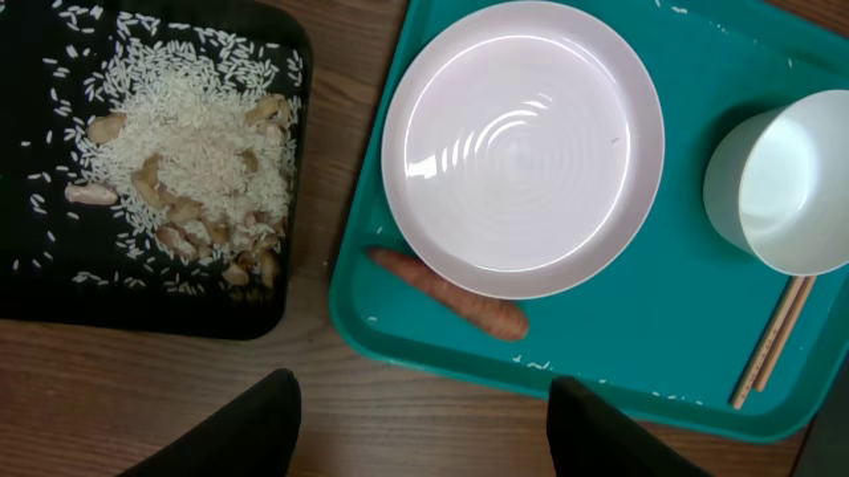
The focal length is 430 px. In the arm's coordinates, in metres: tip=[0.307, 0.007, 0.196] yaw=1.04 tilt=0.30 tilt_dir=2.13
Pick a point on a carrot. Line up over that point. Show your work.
Carrot: pixel (494, 313)
Going straight down, the gripper lands at: (381, 234)
Error right in the picture ~ 0.074 m
Error up in the picture ~ -0.051 m
Picture right, in the arm's axes = (cos(yaw), sin(yaw)) = (cos(1.04), sin(1.04)) = (0.506, 0.862)
Picture up, in the arm's axes = (-sin(yaw), cos(yaw)) = (-0.862, 0.506)
Move = error right * picture right + error up * picture up = 0.074 * (0.506, 0.862) + (-0.051) * (-0.862, 0.506) = (0.081, 0.038) m
Target = tip + move = (0.307, 0.007) + (0.081, 0.038) = (0.388, 0.045) m
Length of the move = sqrt(0.081**2 + 0.038**2) = 0.089 m
Lined up before the move (within 0.02 m)? 0.089 >= 0.02, so no
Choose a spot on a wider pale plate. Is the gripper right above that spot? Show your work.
Wider pale plate: pixel (523, 133)
Going straight down, the gripper lands at: (381, 234)
Error right in the picture ~ 0.094 m
Error up in the picture ~ 0.069 m
Picture right, in the arm's axes = (cos(yaw), sin(yaw)) = (cos(1.04), sin(1.04)) = (0.506, 0.862)
Picture up, in the arm's axes = (-sin(yaw), cos(yaw)) = (-0.862, 0.506)
Move = error right * picture right + error up * picture up = 0.094 * (0.506, 0.862) + 0.069 * (-0.862, 0.506) = (-0.012, 0.116) m
Target = tip + move = (0.307, 0.007) + (-0.012, 0.116) = (0.295, 0.123) m
Length of the move = sqrt((-0.012)**2 + 0.116**2) = 0.117 m
Lined up (within 0.02 m)? 0.117 >= 0.02, so no
